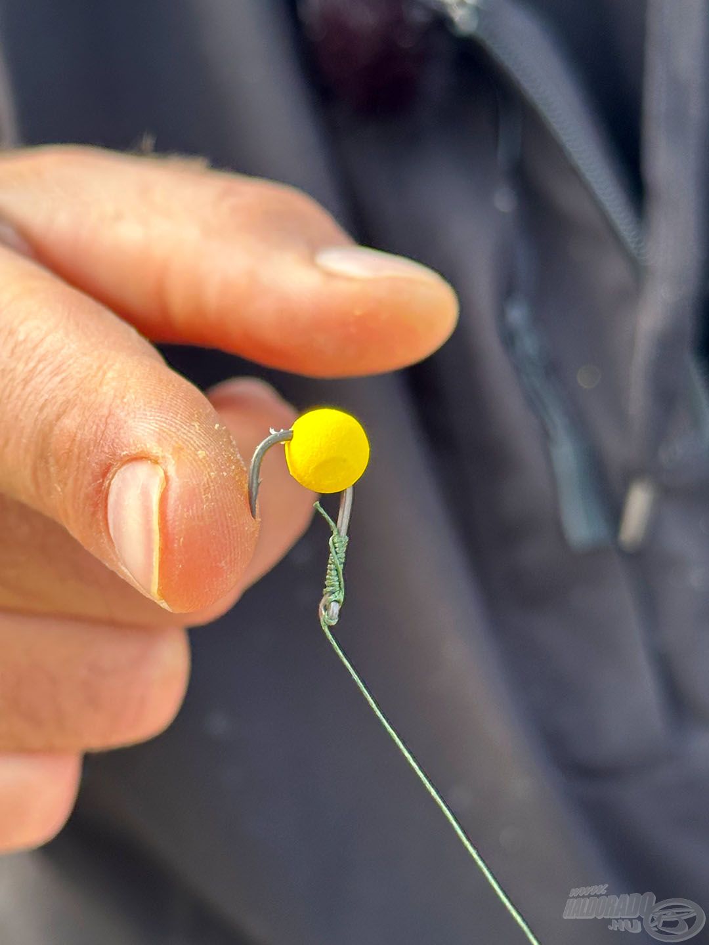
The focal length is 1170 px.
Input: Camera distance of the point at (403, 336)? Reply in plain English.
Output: 0.136 m or so.
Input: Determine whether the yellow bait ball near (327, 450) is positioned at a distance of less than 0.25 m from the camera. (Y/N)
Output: Y.
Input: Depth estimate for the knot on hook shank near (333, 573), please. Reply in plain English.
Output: I'd say 0.116 m.
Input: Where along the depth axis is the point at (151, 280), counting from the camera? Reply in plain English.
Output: Estimated at 0.141 m.
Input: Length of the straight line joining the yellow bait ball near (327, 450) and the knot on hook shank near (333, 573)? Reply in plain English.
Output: It comes to 0.015 m.
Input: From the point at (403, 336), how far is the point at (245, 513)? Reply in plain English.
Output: 0.035 m or so.
